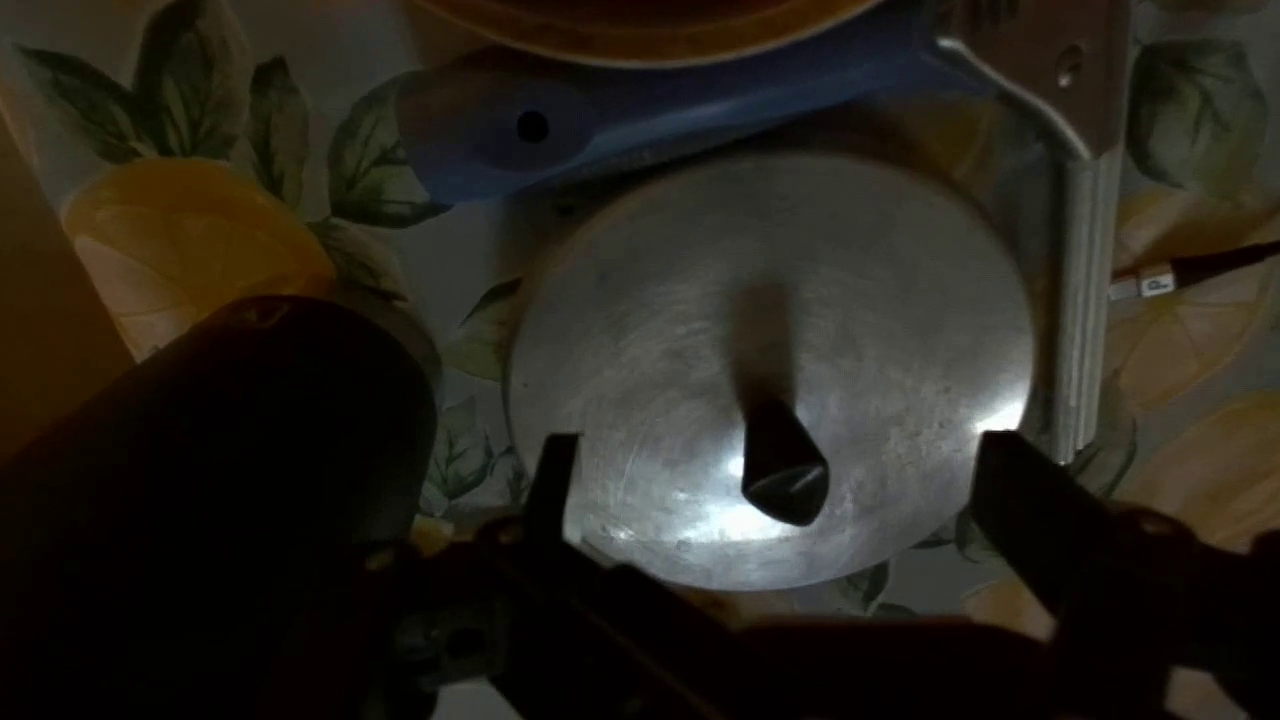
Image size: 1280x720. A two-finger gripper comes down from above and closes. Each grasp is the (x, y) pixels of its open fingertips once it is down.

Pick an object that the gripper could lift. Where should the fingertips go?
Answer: [[693, 452], [851, 413]]

